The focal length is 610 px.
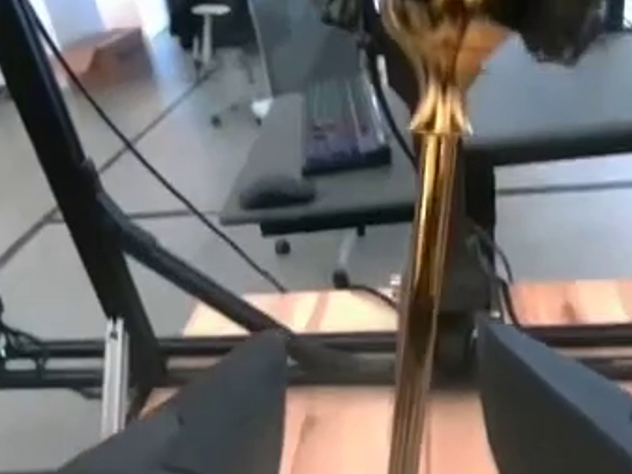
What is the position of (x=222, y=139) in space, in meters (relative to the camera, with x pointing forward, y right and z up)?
(3.910, -0.595, 0.623)

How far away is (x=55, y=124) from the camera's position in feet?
1.896

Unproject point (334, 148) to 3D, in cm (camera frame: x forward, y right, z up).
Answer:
(107.3, 3.4, 15.5)

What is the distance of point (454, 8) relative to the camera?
90mm

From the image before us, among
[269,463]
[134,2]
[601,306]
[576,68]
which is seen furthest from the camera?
[134,2]

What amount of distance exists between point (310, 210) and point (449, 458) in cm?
47.0

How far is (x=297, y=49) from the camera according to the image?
7.604ft

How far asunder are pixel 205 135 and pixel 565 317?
3.553 metres

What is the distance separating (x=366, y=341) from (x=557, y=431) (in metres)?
0.658

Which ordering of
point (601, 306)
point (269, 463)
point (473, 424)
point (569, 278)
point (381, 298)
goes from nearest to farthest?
point (269, 463) → point (473, 424) → point (601, 306) → point (381, 298) → point (569, 278)

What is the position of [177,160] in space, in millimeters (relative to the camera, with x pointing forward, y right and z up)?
(3754, -847, 471)

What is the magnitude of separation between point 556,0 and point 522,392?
0.058 meters

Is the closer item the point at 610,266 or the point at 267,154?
the point at 267,154

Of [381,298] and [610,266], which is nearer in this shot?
[381,298]

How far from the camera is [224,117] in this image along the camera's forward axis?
169.27 inches

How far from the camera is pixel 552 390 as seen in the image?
3.06 inches

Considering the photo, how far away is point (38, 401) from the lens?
2.090 meters

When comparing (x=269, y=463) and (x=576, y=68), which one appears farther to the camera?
(x=576, y=68)

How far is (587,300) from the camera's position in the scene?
0.743 m

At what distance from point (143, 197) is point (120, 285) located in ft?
9.066

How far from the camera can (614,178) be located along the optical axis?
8.853 ft

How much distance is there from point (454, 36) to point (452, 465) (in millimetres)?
558

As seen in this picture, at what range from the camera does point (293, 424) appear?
658 millimetres
